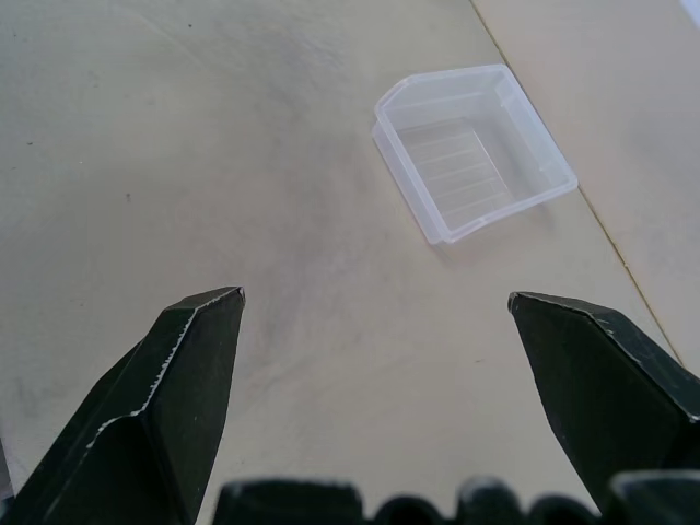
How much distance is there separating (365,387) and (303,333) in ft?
0.145

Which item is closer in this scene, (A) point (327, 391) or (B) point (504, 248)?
(A) point (327, 391)

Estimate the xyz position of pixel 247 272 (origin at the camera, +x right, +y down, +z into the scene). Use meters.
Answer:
(-0.052, 0.005, 0.227)

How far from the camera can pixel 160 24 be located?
0.262 metres

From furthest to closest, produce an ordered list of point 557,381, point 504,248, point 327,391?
point 504,248
point 327,391
point 557,381

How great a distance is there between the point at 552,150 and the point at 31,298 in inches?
12.77

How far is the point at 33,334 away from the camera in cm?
18.0

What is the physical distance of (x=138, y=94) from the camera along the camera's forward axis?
240 mm

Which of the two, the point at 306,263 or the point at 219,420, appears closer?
the point at 219,420

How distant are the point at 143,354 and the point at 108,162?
18.9cm

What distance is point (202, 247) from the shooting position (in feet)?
0.731

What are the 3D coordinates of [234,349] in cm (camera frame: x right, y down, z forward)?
(-2.6, 2.0, 10.0)

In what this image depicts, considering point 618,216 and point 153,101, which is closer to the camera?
point 153,101

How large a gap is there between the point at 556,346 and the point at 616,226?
346mm

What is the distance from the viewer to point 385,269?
26.1cm

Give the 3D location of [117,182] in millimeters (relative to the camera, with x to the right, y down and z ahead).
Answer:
(-116, -41, 217)

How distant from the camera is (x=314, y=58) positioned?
301mm

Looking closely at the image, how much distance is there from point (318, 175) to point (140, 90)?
0.112m

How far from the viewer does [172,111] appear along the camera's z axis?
24.5 cm

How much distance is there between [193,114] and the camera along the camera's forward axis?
249mm

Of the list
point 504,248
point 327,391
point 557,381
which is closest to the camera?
point 557,381

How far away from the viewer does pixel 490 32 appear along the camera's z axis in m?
0.411
